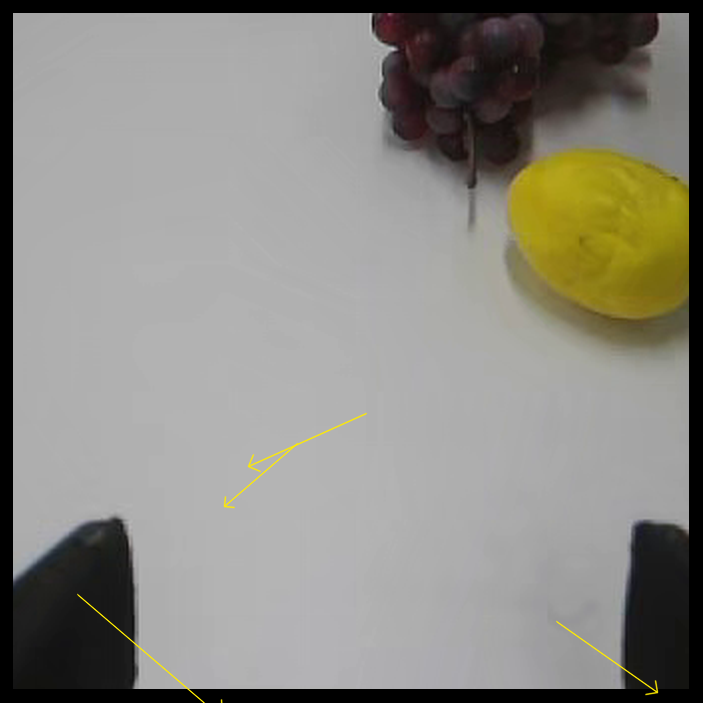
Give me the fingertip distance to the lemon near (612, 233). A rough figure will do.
The fingertips are 28 centimeters from the lemon near (612, 233).
